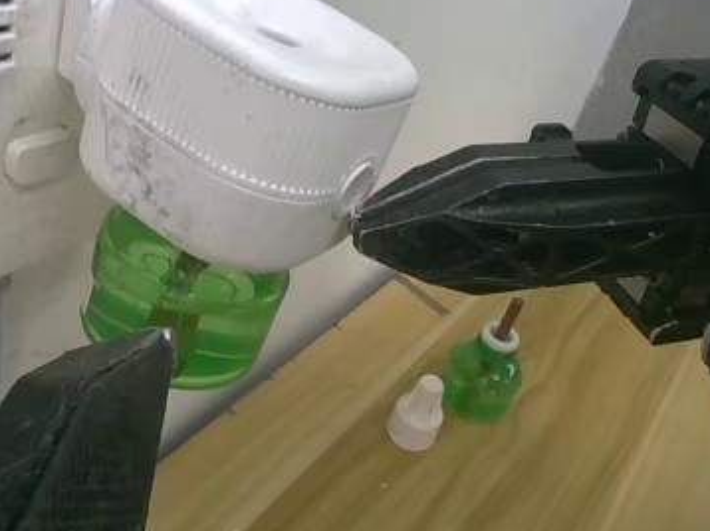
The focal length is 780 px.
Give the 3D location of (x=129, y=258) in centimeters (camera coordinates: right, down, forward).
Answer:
(-4.3, -0.1, 15.2)

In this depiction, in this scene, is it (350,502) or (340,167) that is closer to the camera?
(340,167)

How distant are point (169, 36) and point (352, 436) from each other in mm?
310

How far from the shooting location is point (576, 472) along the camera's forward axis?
1.402 ft

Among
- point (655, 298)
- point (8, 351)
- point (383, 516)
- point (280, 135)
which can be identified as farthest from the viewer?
point (383, 516)

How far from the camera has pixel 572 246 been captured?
0.150 metres

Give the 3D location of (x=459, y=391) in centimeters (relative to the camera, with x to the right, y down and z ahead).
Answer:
(5.8, 7.1, 44.3)

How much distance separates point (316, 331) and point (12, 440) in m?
0.414

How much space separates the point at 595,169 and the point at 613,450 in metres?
0.330

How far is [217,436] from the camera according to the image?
388mm

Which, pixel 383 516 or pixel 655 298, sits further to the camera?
pixel 383 516

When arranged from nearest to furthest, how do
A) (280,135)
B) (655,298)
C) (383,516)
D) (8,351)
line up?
(280,135), (655,298), (8,351), (383,516)

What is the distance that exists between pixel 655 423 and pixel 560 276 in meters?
0.361

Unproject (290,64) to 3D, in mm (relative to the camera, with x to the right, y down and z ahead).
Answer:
(-10, -31, 122)

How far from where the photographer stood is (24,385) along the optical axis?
0.078 m

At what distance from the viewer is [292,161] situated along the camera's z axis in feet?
0.414

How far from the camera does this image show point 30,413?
0.073 meters

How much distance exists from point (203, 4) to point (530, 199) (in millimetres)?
67

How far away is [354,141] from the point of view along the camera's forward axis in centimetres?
12.9

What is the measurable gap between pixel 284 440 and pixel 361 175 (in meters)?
0.284

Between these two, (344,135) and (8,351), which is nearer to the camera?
(344,135)

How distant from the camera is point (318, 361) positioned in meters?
0.446

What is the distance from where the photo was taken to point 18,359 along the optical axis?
0.248m
